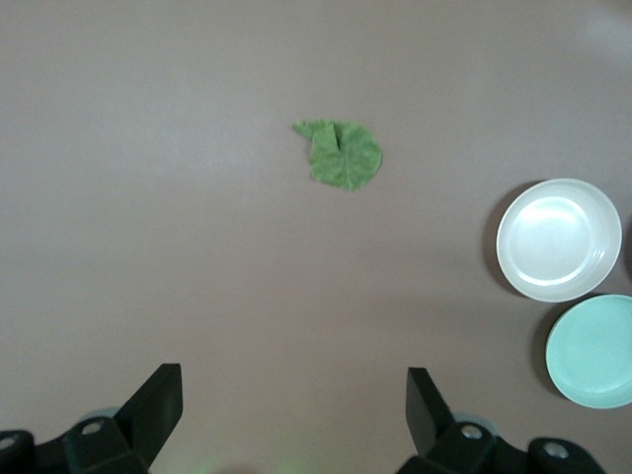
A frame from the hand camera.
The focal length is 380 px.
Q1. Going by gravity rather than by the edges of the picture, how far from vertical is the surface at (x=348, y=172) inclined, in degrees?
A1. 84°

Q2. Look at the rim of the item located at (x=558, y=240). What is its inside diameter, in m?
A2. 0.183 meters

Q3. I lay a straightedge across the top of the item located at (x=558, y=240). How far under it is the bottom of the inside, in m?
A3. 0.012 meters

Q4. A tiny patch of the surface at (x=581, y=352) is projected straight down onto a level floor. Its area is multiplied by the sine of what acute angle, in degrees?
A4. 89°

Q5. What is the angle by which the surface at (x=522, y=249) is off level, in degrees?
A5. 1°

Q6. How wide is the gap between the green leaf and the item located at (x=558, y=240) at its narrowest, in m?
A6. 0.215 meters

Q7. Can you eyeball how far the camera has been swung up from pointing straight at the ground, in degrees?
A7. 7°

